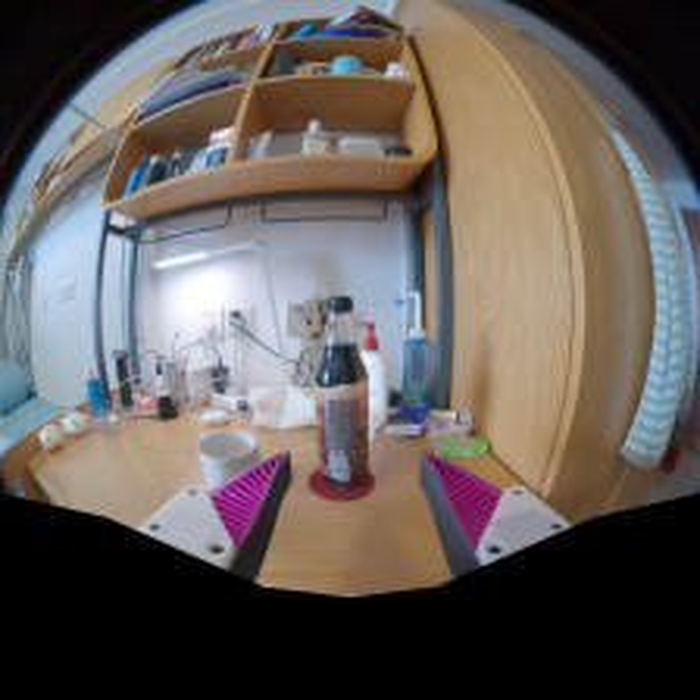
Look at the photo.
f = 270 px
Input: I need to know which is nearer the camera, the white spray bottle @ x=379, y=379 or the spot at pixel x=154, y=485.
Output: spot at pixel x=154, y=485
Input: How far do you reckon the wooden table @ x=351, y=557 is from the dark bottle @ x=342, y=407? (Unit: m) Round it.
Output: 0.17
Input: i need the depth for the dark bottle @ x=342, y=407
(Unit: m) Round it.
Output: 0.30
Input: does the wooden table @ x=351, y=557 sit further than 0.1 meters away from the lens
Output: Yes.
Input: camera to the round red coaster @ x=342, y=495 distance pls
(Unit: m) Round it.
Output: 0.31
